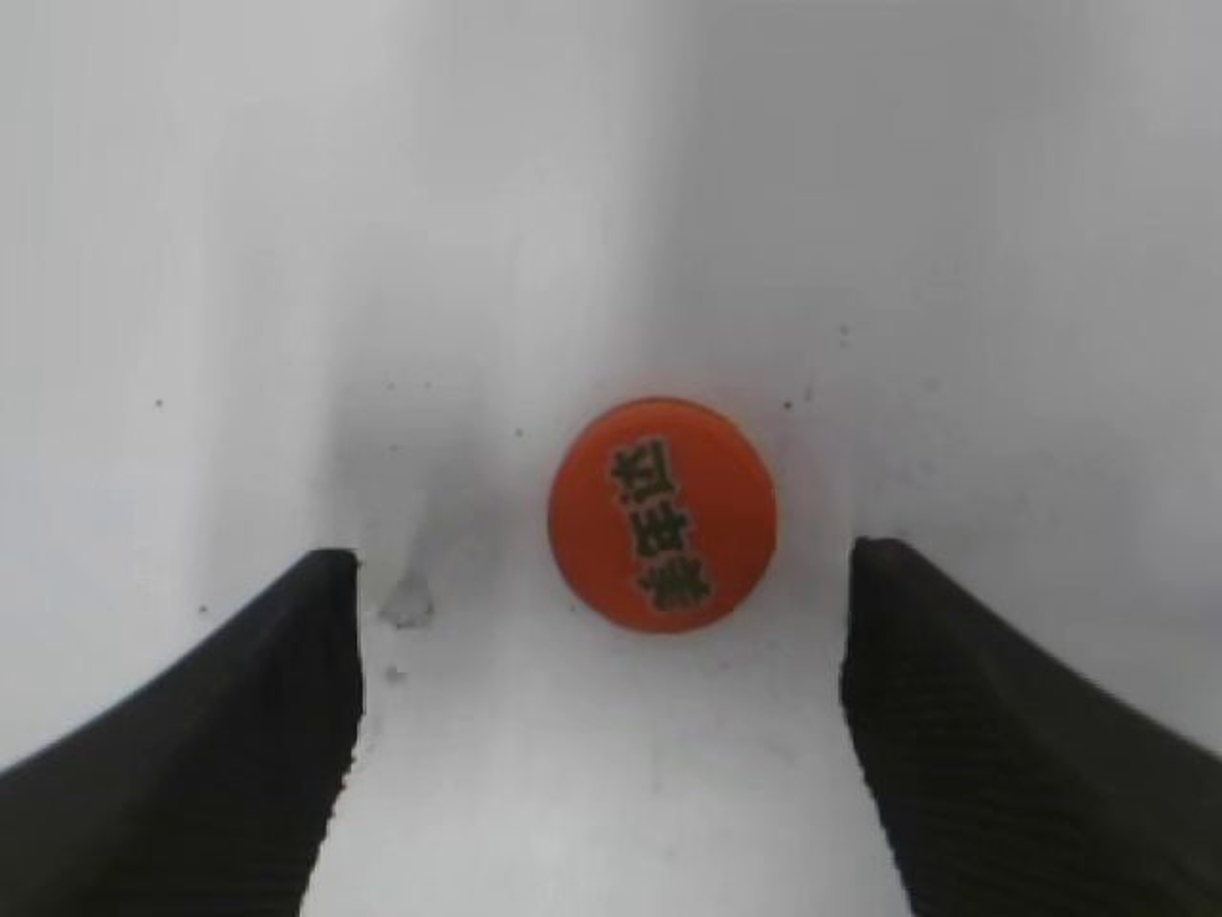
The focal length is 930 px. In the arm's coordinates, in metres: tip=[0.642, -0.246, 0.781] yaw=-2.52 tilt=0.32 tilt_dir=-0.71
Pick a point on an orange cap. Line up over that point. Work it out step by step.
Orange cap: pixel (663, 514)
Going straight down, the gripper lands at: (606, 620)
Offset right in the image: about 0.008 m
Offset up in the image: about 0.016 m
Image right, in the arm's axes = (cos(yaw), sin(yaw)) = (cos(-2.52), sin(-2.52)) = (-0.813, -0.582)
Image up, in the arm's axes = (-sin(yaw), cos(yaw)) = (0.582, -0.813)
Move = offset right * image right + offset up * image up = 0.008 * (-0.813, -0.582) + 0.016 * (0.582, -0.813) = (0.003, -0.018) m
Goal = tip + move = (0.642, -0.246) + (0.003, -0.018) = (0.645, -0.264) m
Distance to move = sqrt(0.003^2 + (-0.018)^2) = 0.018 m
Lined up before moving (within 0.02 m)? 0.018 < 0.02, so yes
